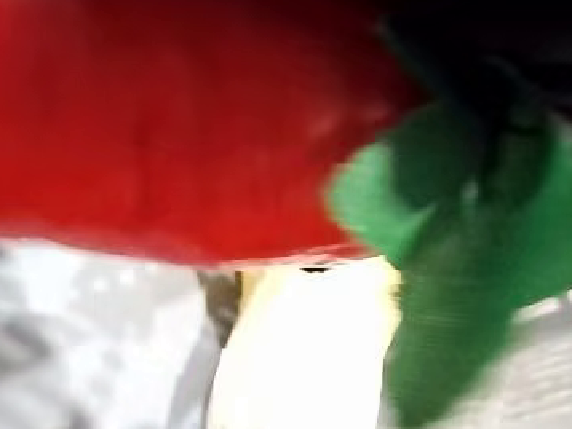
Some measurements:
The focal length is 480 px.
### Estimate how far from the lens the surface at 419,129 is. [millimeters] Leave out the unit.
67

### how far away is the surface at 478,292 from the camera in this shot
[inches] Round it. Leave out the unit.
3

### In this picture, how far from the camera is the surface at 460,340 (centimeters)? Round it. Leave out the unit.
8

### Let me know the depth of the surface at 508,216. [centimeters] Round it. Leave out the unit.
6

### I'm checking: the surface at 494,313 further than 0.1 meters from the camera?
No.

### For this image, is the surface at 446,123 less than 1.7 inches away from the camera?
No.

